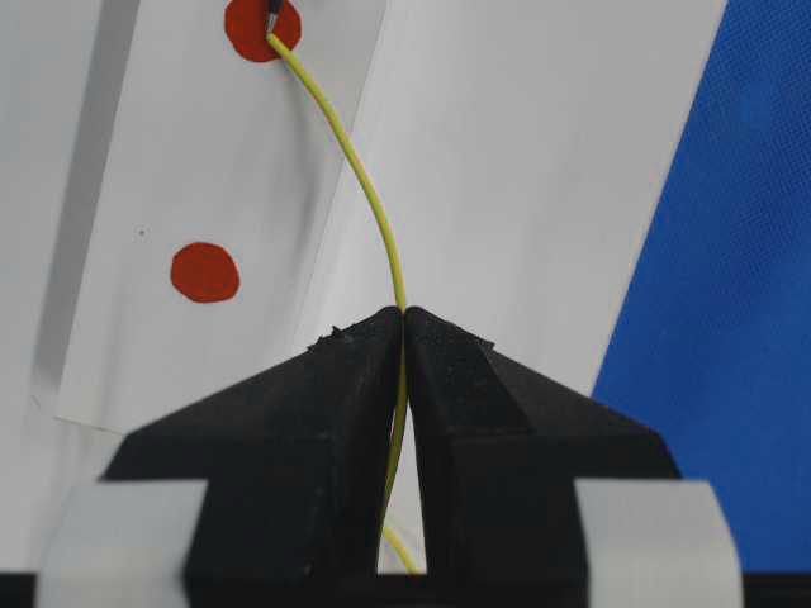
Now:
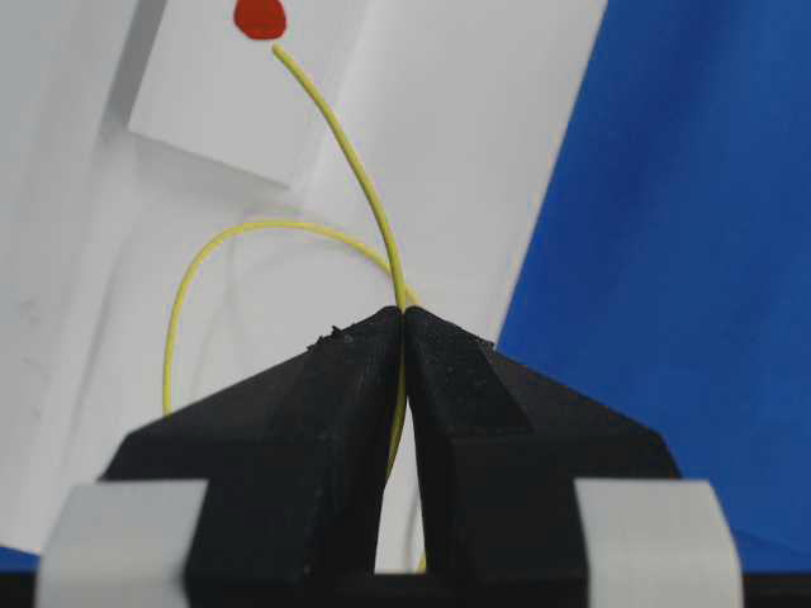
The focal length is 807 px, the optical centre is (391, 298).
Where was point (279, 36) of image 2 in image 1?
[230, 296]
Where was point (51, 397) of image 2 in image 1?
out of view
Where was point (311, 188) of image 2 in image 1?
hidden
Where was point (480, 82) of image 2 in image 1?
[503, 288]
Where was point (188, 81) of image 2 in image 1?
[122, 357]
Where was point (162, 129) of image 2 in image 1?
[97, 414]
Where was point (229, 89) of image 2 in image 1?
[175, 362]
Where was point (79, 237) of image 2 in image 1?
[21, 510]
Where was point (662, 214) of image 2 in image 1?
[735, 421]
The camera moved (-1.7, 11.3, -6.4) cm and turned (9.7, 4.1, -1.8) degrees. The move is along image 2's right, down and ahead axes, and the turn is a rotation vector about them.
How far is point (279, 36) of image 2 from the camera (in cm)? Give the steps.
Match in image 1: (230, 296)
Lens distortion: small
Corrected for the turn = (230, 296) rotated by (-9.7, -4.1, 1.8) degrees = (164, 429)
Parallax in y = 429 - 36 = 393 px
Pixels from centre = 429 - 298 = 131 px
Depth = (focal length * move down - pixels from centre * move ahead) / parallax = (807 * 11.3 - 131 * (-6.4)) / 393 = (9119.1 - (-838.4)) / 393 = 9957.5 / 393 = 25.3 cm
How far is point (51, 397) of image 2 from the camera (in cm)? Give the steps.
Match in image 1: out of view, so can't triangulate
Depth ~ 27.4 cm
